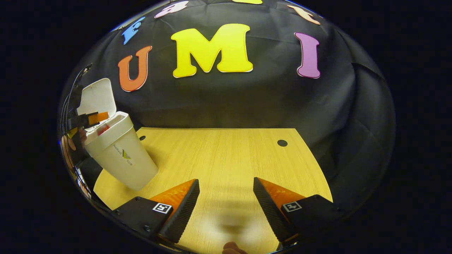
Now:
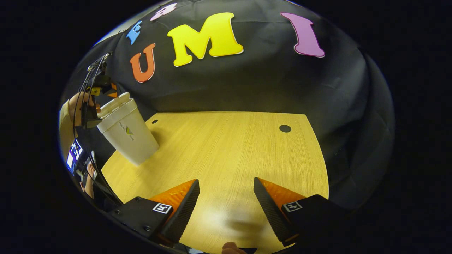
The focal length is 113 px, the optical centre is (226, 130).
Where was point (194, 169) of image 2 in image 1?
[211, 191]
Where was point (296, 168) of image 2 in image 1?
[300, 175]
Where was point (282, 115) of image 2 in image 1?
[276, 131]
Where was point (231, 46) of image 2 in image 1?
[242, 63]
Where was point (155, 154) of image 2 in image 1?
[156, 179]
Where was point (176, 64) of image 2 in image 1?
[175, 74]
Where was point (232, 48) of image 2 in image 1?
[242, 65]
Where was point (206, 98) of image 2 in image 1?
[204, 115]
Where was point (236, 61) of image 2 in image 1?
[243, 79]
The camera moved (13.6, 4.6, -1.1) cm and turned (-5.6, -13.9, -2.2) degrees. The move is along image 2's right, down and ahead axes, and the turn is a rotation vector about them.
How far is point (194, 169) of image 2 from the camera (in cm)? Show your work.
In image 1: (211, 191)
Lens distortion: too large to triangulate
Depth: about 35.7 cm
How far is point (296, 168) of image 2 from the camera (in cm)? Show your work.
In image 1: (300, 175)
Lens distortion: too large to triangulate
Depth: about 29.5 cm
